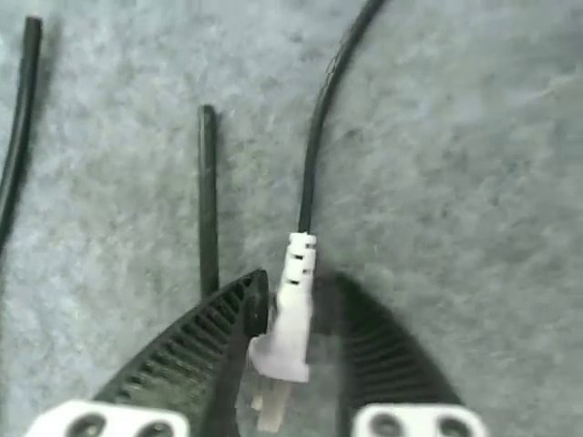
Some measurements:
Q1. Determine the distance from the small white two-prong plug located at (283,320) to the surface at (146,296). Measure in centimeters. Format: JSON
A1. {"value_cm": 5}

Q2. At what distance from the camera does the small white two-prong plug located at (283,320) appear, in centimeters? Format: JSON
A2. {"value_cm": 12}

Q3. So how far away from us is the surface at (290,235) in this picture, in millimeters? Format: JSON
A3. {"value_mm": 127}

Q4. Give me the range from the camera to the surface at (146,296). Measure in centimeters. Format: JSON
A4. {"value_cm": 14}

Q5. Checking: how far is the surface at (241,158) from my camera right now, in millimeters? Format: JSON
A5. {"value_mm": 130}

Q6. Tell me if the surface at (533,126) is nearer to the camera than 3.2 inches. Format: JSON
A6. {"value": false}

